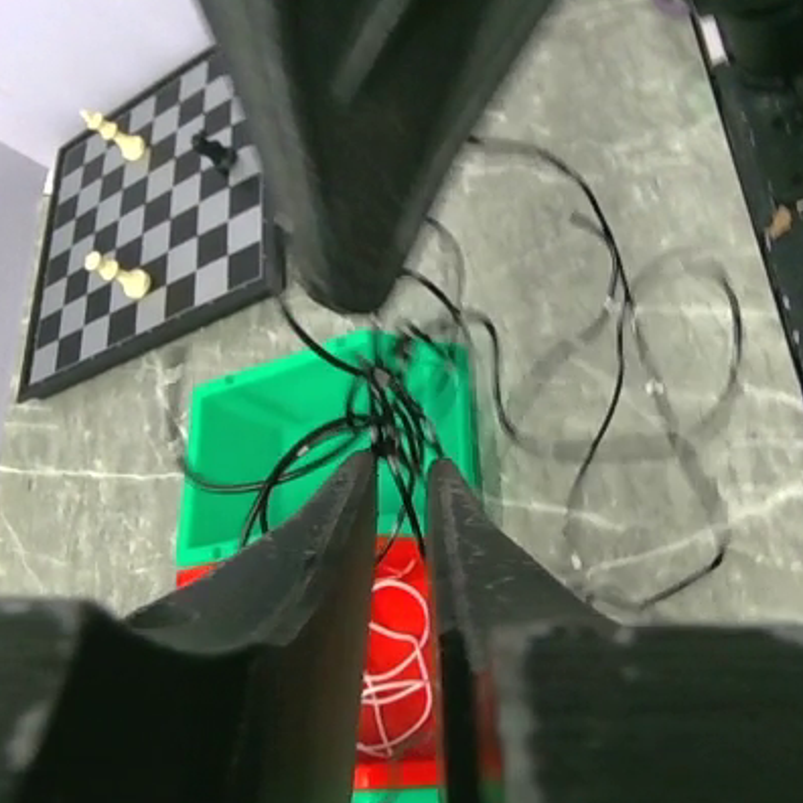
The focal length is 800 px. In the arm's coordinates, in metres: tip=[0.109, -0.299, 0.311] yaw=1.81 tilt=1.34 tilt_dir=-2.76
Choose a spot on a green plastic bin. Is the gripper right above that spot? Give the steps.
Green plastic bin: at (248, 414)
Going straight down, the gripper lands at: (741, 638)
Gap right in the image ~ -0.296 m
Gap up in the image ~ 0.155 m
Image right, in the arm's axes = (cos(yaw), sin(yaw)) = (cos(1.81), sin(1.81)) = (-0.237, 0.972)
Image up, in the arm's axes = (-sin(yaw), cos(yaw)) = (-0.972, -0.237)
Move = gap right * image right + gap up * image up = -0.296 * (-0.237, 0.972) + 0.155 * (-0.972, -0.237) = (-0.081, -0.324) m
Target = tip + move = (0.109, -0.299) + (-0.081, -0.324) = (0.028, -0.623) m
Length of the move = sqrt((-0.081)**2 + (-0.324)**2) = 0.334 m
Lined up (within 0.02 m)? 0.334 >= 0.02, so no
